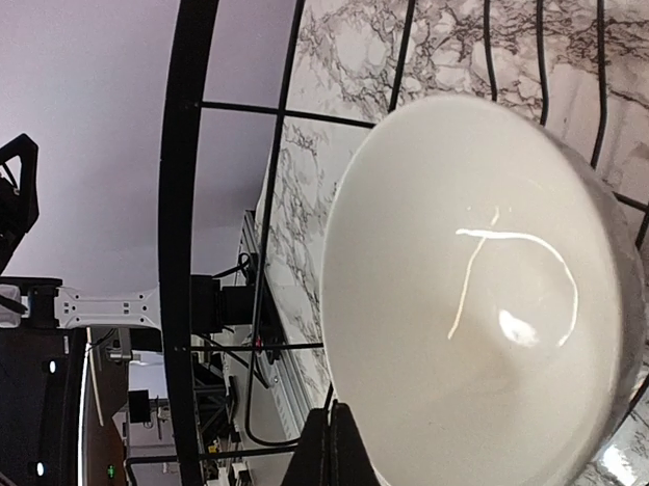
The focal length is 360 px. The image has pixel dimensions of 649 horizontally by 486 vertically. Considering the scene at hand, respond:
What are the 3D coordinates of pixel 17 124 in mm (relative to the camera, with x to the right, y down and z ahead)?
(-507, -197, 417)

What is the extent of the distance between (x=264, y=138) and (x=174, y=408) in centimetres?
51.5

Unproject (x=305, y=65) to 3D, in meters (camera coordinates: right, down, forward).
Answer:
(-0.024, -0.231, 0.429)

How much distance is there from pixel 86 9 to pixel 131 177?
0.977 feet

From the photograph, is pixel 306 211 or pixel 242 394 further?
pixel 242 394

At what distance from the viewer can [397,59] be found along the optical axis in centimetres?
24.6

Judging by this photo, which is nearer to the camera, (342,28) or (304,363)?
(342,28)

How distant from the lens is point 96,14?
38.2cm

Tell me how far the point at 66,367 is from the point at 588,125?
5.931 m

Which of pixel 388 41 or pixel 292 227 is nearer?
pixel 388 41

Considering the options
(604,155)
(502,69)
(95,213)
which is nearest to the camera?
(604,155)

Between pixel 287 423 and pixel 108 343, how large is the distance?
2.334 ft

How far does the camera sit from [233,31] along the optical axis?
47.9 cm

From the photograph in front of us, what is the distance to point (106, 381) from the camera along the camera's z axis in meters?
0.876

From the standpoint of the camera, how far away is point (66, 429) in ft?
11.620

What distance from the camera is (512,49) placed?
0.152 m

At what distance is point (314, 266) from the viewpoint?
385 mm

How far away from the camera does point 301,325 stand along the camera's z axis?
0.418m

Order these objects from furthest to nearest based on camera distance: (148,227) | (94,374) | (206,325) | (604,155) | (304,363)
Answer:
1. (94,374)
2. (148,227)
3. (206,325)
4. (304,363)
5. (604,155)

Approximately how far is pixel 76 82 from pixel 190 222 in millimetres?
499

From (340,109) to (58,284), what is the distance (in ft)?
1.599

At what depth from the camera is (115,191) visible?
0.561 meters

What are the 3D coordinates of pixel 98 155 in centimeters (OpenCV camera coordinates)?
(-38.1, -14.8, 51.0)
